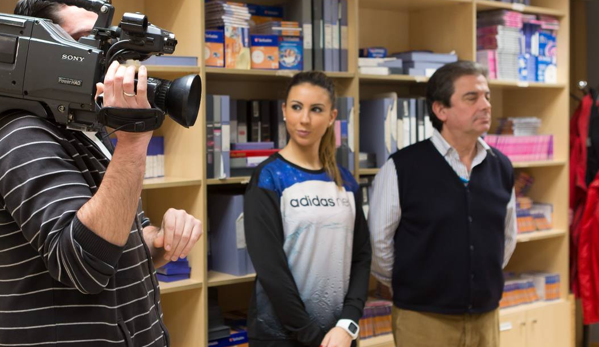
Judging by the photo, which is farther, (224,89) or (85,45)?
(224,89)

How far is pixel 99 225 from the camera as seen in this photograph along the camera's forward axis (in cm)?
122

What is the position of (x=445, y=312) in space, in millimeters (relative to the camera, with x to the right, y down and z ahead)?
(499, 478, 2660)

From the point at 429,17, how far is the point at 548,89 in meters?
0.77

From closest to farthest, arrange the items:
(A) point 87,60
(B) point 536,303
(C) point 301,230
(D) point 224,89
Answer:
1. (A) point 87,60
2. (C) point 301,230
3. (D) point 224,89
4. (B) point 536,303

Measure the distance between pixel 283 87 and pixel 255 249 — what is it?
100cm

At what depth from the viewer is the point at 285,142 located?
2.98 metres

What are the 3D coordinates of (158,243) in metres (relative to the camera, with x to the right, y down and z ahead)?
(-0.27, 0.13, 1.48)

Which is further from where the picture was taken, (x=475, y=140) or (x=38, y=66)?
(x=475, y=140)

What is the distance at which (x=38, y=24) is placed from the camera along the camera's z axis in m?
1.30

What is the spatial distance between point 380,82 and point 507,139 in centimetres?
68

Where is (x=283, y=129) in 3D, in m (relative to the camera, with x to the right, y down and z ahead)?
(-0.06, -0.17, 2.97)

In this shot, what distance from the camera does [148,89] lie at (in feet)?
4.23

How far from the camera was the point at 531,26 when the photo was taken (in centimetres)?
385

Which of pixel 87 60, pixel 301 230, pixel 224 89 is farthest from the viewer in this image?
pixel 224 89

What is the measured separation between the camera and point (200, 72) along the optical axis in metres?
2.64

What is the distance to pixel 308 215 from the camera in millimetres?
2482

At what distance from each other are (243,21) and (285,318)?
109 centimetres

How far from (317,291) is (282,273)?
0.15 metres

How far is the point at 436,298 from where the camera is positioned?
267 centimetres

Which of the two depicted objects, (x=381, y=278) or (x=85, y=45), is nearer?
(x=85, y=45)

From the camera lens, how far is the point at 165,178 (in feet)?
9.00

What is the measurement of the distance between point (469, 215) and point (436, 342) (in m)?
0.45
